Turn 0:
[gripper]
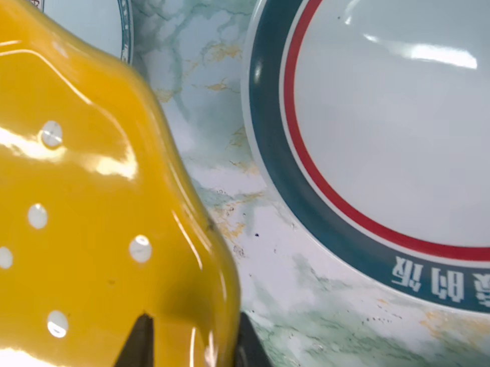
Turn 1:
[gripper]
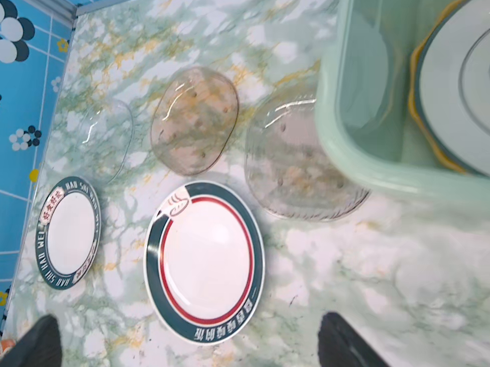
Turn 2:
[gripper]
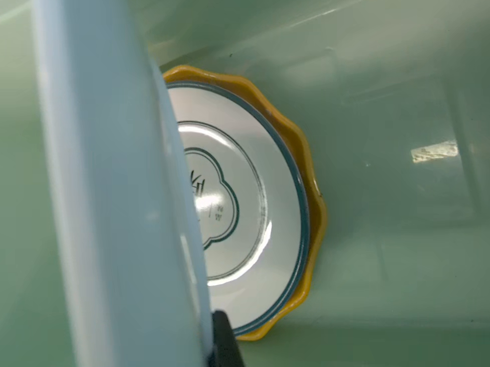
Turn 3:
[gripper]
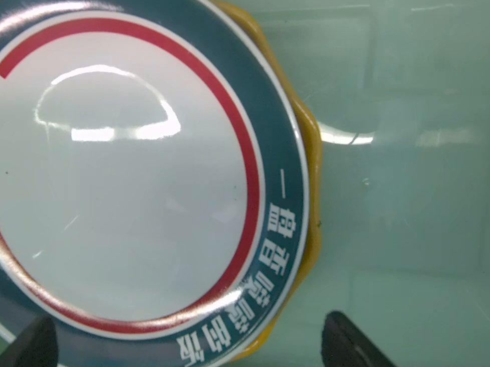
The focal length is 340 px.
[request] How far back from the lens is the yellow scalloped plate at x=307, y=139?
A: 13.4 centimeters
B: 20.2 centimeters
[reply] A: 13.4 centimeters
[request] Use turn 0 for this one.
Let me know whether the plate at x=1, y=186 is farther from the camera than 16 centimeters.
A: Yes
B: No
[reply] B: No
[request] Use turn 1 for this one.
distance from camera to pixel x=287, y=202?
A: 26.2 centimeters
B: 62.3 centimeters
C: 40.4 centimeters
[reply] C: 40.4 centimeters
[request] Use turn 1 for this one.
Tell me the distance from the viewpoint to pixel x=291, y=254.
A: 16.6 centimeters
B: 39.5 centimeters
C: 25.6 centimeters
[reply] B: 39.5 centimeters
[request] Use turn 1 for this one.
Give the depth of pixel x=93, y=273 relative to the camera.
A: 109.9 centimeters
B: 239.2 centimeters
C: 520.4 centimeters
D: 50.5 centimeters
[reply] D: 50.5 centimeters
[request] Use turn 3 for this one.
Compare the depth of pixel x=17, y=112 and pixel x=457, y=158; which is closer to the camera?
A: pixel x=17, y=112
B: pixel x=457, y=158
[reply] A: pixel x=17, y=112
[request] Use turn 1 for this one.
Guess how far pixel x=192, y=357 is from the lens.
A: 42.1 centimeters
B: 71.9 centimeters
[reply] A: 42.1 centimeters
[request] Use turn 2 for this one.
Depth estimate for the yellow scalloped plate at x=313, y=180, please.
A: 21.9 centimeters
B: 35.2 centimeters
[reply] A: 21.9 centimeters
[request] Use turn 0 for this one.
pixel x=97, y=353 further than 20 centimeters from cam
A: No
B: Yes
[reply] A: No
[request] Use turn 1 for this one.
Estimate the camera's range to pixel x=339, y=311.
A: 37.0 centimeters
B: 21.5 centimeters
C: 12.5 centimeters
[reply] A: 37.0 centimeters
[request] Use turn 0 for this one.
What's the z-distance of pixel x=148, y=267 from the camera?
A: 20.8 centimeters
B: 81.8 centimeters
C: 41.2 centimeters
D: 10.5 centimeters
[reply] D: 10.5 centimeters
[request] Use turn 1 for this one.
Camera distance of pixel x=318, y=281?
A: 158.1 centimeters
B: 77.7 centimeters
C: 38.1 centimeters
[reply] C: 38.1 centimeters
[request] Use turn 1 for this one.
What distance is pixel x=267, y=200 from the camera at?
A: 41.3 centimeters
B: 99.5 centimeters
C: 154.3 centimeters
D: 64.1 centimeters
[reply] A: 41.3 centimeters
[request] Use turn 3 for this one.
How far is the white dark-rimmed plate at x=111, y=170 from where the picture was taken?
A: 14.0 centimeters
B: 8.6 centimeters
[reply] A: 14.0 centimeters
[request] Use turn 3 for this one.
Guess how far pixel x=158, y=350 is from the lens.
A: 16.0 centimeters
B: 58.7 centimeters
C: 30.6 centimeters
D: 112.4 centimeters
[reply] A: 16.0 centimeters
